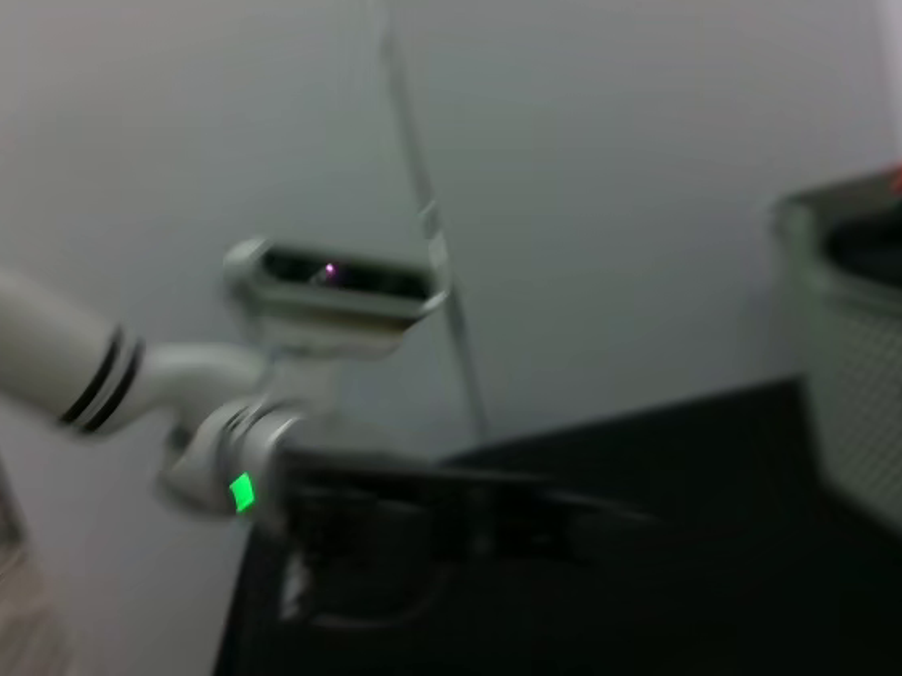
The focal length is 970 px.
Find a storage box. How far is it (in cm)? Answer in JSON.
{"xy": [880, 339], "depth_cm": 50.8}
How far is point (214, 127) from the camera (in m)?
0.712
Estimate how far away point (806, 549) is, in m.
0.563
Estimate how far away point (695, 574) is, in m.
0.562
